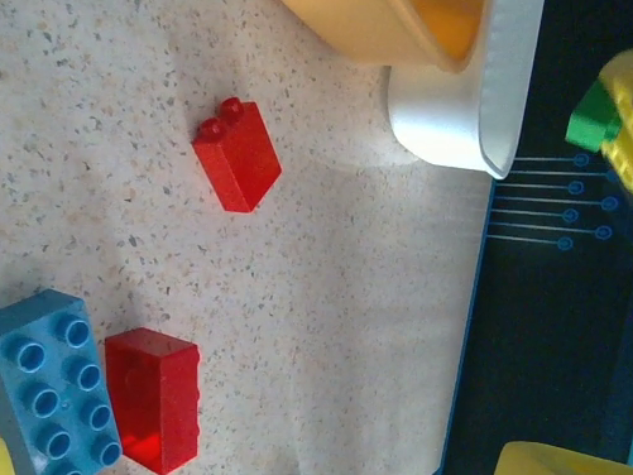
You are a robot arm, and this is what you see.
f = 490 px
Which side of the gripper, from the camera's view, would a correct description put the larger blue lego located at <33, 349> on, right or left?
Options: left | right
left

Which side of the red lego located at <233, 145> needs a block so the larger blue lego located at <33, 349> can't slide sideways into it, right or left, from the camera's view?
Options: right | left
left

